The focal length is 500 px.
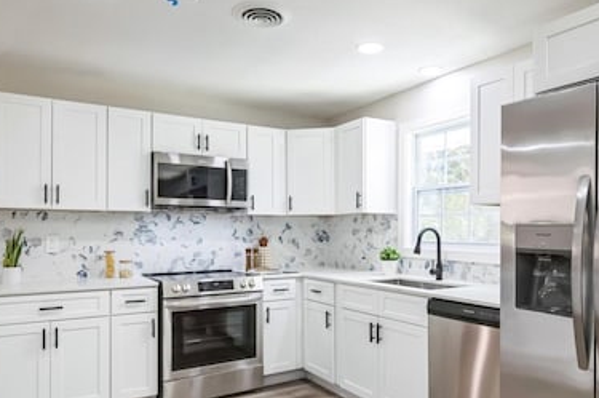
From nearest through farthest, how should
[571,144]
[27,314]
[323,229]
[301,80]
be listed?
[571,144], [27,314], [301,80], [323,229]

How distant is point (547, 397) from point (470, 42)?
7.04 ft

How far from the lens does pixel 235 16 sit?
285 cm

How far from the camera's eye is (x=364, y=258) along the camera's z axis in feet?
14.9

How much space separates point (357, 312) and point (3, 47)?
2.92 m

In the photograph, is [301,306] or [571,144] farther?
[301,306]

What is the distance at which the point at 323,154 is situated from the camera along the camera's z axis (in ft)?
15.0

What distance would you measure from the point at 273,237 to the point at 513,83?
274 cm

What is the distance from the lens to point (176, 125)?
4.12 meters

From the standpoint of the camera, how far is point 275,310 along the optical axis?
160 inches

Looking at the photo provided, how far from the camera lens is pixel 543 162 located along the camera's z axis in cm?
198

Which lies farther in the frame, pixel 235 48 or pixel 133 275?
pixel 133 275

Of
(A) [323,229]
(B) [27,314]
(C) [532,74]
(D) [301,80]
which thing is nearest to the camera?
(C) [532,74]

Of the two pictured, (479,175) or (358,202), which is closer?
(479,175)

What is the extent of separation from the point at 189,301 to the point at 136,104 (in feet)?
5.89

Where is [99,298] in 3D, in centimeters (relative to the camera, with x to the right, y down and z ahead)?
(-135, 68, 346)

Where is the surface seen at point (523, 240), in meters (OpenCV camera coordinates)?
(0.94, 0.18, 2.03)

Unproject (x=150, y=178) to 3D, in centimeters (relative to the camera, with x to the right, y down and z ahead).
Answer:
(-114, -15, 399)

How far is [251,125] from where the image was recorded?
470 centimetres

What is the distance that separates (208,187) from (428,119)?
186cm

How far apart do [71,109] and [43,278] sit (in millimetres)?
1275

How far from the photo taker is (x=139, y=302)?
3.59 m

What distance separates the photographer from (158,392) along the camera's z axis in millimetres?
3597
